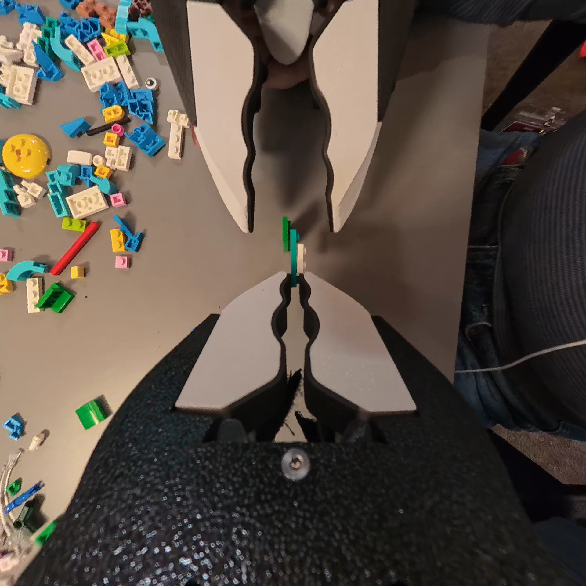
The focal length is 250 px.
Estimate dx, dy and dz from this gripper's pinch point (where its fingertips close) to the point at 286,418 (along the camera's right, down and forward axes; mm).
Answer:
(-5, 100, 34)

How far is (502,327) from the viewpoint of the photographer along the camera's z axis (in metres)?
0.25

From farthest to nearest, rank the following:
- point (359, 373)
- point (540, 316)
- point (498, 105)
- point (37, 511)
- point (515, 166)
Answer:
point (498, 105) → point (515, 166) → point (540, 316) → point (37, 511) → point (359, 373)

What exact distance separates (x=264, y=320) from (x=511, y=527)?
77 millimetres

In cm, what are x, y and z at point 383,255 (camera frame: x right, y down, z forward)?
(6.7, -2.8, 18.2)

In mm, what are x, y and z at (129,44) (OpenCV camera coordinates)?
(-121, -184, 182)

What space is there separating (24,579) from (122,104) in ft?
0.80

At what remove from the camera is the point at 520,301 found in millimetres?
225

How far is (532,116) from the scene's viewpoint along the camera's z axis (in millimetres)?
334

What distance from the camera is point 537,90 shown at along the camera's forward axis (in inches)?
35.97

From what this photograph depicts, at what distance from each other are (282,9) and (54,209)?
18.8 centimetres

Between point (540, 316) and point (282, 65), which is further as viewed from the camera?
point (540, 316)

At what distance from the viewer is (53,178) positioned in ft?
0.58

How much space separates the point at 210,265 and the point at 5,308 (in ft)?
0.49

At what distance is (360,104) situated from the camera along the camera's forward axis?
0.11 metres

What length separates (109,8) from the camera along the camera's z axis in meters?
0.17

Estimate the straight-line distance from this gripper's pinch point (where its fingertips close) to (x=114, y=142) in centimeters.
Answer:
16.4

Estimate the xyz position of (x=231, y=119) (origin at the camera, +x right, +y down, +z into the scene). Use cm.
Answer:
(-2.8, -7.9, 11.2)

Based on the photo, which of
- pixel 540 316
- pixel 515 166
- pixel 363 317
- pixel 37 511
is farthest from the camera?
pixel 515 166

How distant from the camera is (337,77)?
0.10 meters

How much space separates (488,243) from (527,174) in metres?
0.07

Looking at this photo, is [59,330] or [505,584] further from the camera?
[59,330]

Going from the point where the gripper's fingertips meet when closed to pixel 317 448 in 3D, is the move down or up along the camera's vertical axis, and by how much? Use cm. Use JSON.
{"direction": "down", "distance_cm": 4.2}

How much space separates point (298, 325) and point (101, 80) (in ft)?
0.75

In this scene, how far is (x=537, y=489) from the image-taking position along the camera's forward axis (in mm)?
212

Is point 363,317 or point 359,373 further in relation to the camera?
point 363,317

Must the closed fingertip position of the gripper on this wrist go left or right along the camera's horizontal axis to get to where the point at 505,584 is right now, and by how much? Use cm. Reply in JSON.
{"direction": "right", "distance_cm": 3.1}
